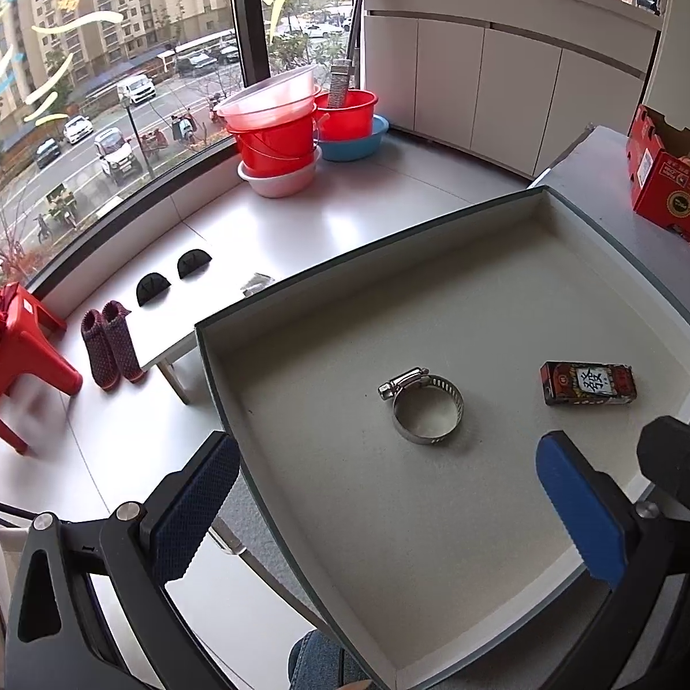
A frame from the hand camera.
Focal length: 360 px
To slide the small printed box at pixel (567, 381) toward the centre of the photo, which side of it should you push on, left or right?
right
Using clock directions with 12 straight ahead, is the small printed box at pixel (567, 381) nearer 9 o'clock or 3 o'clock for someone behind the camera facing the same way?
3 o'clock
